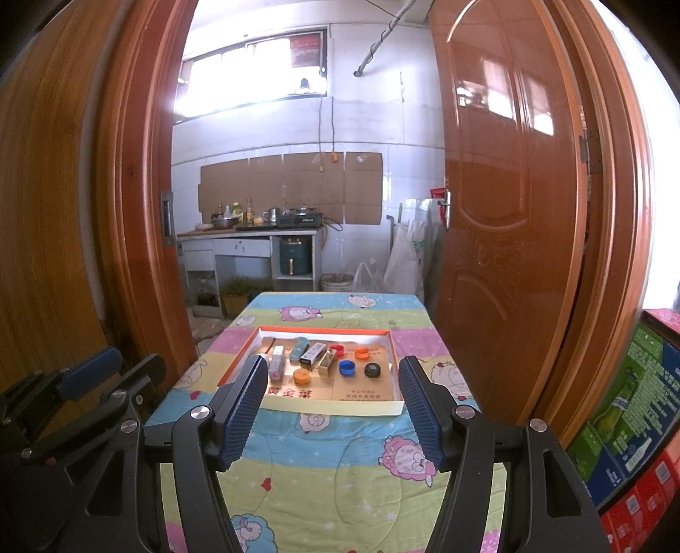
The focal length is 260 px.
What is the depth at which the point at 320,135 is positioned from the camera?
81.32 inches

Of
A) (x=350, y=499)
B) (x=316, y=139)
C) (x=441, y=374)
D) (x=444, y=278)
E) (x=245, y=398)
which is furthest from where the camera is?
(x=316, y=139)

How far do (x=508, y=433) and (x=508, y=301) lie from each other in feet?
2.423

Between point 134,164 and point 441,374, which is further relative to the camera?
point 441,374

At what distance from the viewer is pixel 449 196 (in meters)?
1.080

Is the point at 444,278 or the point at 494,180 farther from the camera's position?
the point at 444,278

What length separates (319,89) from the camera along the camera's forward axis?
192.8cm

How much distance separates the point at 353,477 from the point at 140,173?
1.775 feet

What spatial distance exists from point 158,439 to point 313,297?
79.0 centimetres

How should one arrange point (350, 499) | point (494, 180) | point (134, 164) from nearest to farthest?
point (350, 499) < point (134, 164) < point (494, 180)

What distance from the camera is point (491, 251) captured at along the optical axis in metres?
0.747

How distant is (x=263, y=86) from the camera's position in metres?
1.959

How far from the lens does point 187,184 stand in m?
2.270

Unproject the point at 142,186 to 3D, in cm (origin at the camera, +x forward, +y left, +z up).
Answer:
(31.9, 31.5, 17.2)

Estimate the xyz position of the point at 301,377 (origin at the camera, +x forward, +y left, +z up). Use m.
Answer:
(0.443, 0.059, -0.152)

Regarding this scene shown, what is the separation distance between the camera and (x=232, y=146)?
2.129 meters

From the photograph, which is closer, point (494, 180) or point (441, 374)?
point (441, 374)

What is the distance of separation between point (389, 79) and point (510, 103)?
6.503 feet

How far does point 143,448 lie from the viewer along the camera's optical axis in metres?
0.061

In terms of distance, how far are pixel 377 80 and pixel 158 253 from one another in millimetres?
2504

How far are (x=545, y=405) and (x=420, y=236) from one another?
53.01 inches

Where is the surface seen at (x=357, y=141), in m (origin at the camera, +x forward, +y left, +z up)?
(2.061, -0.194, 1.325)

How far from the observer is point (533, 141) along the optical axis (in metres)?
0.438
